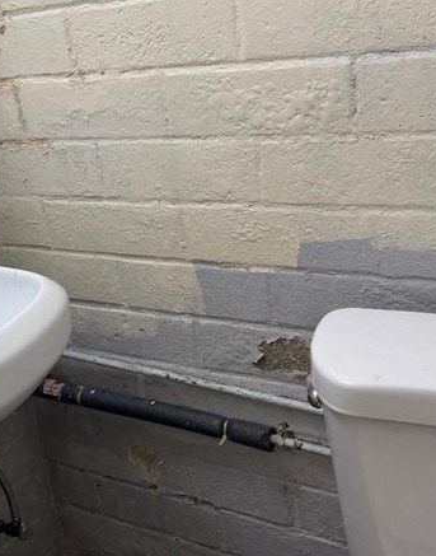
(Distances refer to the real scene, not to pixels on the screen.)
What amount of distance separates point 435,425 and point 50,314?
0.51 meters

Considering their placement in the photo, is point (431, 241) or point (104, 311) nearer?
point (431, 241)

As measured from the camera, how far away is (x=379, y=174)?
3.41 ft

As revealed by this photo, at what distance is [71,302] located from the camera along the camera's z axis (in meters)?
1.40

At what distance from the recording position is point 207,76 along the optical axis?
3.64 ft

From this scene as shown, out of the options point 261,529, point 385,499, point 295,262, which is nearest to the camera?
point 385,499

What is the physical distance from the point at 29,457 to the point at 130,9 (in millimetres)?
921

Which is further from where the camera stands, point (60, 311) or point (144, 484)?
point (144, 484)

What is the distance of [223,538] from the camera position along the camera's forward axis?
1.40 metres

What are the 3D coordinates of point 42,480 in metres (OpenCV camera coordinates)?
(-0.38, 0.44, 1.59)

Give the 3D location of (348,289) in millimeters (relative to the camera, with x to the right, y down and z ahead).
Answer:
(193, 18, 1118)

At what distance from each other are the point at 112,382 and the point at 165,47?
24.3 inches

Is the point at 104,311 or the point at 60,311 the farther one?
the point at 104,311

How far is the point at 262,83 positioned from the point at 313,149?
11cm

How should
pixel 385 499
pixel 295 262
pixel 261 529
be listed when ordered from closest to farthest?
pixel 385 499 < pixel 295 262 < pixel 261 529

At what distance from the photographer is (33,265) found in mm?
1416

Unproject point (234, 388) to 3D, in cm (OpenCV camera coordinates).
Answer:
(3, 19, 126)

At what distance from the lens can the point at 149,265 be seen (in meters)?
1.28

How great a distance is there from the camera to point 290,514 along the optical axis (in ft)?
4.28

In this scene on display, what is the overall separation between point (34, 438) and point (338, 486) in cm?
79

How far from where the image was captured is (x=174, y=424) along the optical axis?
4.19 feet

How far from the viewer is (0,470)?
1425 millimetres

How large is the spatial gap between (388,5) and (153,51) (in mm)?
348
